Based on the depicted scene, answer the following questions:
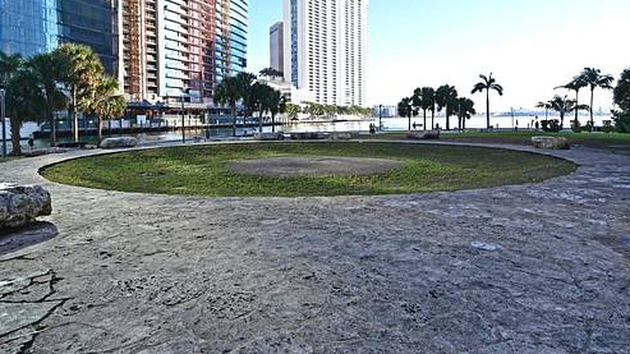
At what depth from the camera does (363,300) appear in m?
4.07

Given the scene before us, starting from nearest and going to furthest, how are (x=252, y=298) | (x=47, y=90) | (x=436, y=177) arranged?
(x=252, y=298) → (x=436, y=177) → (x=47, y=90)

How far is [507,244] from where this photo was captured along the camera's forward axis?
5.86 meters

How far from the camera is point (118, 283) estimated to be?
4578 mm

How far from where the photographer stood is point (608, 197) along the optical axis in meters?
9.32

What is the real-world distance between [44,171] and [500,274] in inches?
607

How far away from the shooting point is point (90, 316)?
3813mm

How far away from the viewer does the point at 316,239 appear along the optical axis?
6173 mm

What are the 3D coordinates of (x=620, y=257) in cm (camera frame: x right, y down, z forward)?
(334, 88, 532)

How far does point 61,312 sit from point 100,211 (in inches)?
184

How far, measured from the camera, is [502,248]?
568 centimetres

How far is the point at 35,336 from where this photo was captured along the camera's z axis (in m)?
3.46

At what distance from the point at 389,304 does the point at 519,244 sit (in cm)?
265

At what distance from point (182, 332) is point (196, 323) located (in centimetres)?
17

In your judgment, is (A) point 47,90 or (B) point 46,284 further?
(A) point 47,90

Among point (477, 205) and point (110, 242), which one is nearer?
point (110, 242)

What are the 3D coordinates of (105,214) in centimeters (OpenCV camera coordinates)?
(-347, 61, 801)

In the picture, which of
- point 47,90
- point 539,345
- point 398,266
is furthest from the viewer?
point 47,90

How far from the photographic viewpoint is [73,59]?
43.8 metres

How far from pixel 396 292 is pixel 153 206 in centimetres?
570

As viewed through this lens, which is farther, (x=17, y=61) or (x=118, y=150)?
(x=17, y=61)

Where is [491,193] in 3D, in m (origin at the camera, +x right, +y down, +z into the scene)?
(3.59, 0.33, 9.84)

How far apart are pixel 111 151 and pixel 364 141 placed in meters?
18.1
